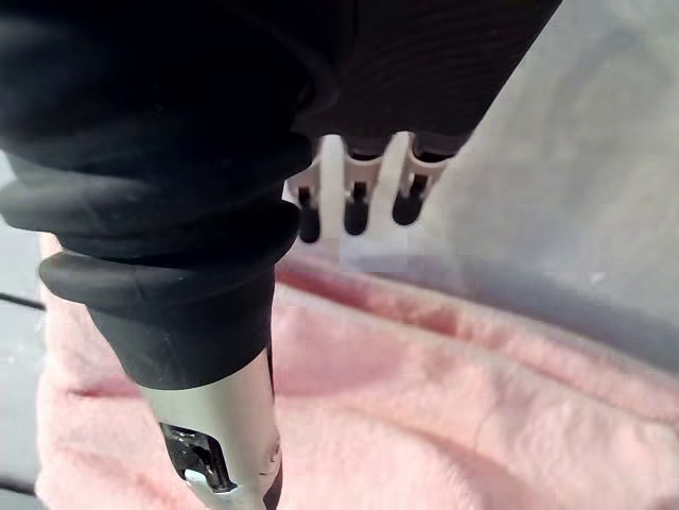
- In terms of depth, which comes first from the camera: the point at (122, 269) or the point at (605, 80)?
= point at (122, 269)
